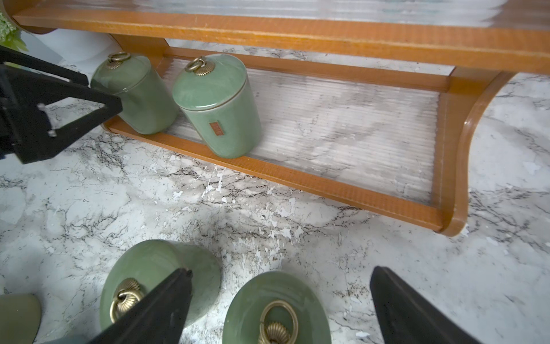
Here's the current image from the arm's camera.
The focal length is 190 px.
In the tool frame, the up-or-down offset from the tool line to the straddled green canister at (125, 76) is 79 millimetres up.
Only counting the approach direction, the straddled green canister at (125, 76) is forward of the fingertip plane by 181 millimetres.
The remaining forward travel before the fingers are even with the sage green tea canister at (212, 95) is 129 millimetres.
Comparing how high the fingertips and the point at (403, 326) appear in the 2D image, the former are higher.
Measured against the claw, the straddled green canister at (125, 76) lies left.
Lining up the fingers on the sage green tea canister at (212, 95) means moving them 65 millimetres left and 67 millimetres up.
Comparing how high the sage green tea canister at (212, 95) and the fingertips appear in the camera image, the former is higher.
